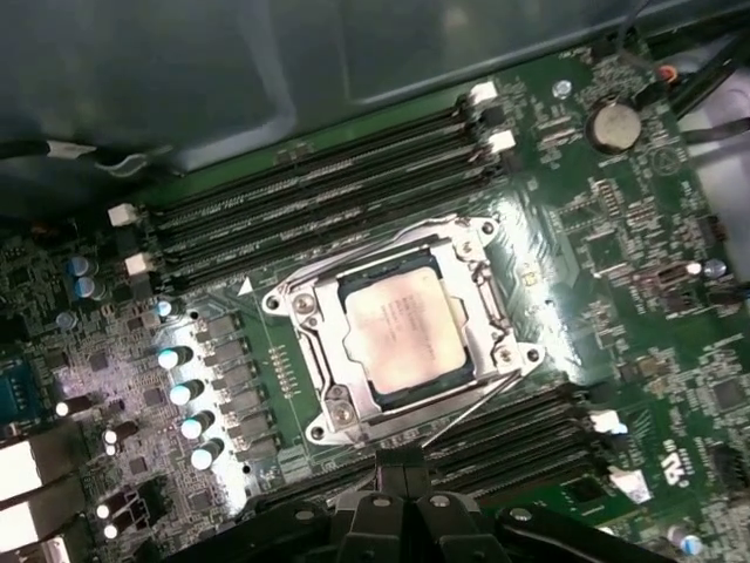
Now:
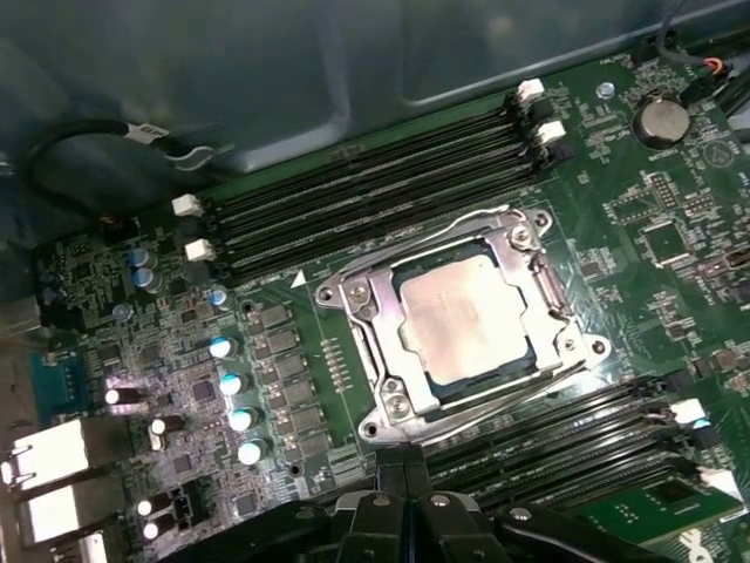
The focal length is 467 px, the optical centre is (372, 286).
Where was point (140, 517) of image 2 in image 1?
[99, 518]
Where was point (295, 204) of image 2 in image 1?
[240, 209]
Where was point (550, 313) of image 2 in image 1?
[490, 324]
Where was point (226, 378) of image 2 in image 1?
[176, 388]
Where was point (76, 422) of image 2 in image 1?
[26, 443]
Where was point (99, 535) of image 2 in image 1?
[59, 538]
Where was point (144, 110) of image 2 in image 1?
[68, 125]
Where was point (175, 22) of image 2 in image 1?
[85, 53]
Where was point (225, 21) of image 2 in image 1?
[143, 48]
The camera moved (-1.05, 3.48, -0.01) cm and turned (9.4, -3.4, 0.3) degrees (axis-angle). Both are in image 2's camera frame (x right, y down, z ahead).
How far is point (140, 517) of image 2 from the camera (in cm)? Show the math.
In image 1: (99, 518)
Lens distortion: small
With the camera's turn undone = (99, 518) rotated by (-9.4, 3.4, -0.3) degrees = (111, 614)
Disparity in y = 614 - 517 = 97 px
Pixels from centre = 614 - 286 = 328 px
Depth = (focal length * move down - pixels from centre * move ahead) / disparity = (467 * 3.48 - 328 * (-0.01)) / 97 = (1625.16 - (-3.28)) / 97 = 1628.44 / 97 = 16.8 cm
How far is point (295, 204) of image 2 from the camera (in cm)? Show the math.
In image 1: (240, 209)
Lens distortion: small
With the camera's turn undone = (240, 209) rotated by (-9.4, 3.4, -0.3) degrees = (271, 287)
Disparity in y = 287 - 204 = 83 px
Pixels from centre = 287 - 286 = 1 px
Depth = (focal length * move down - pixels from centre * move ahead) / disparity = (467 * 3.48 - 1 * (-0.01)) / 83 = (1625.16 - (-0.01)) / 83 = 1625.17 / 83 = 19.6 cm
